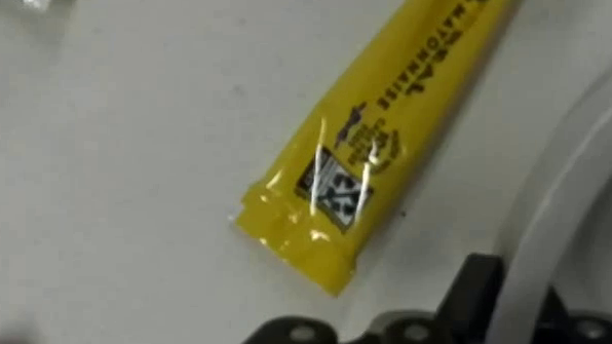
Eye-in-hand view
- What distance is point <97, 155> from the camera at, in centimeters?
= 15.4
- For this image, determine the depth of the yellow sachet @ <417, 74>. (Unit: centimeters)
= 16.1
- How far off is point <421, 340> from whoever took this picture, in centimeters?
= 12.1
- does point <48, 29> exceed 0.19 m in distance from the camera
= No
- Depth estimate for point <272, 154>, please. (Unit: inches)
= 6.4
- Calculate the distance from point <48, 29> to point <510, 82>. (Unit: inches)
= 3.8
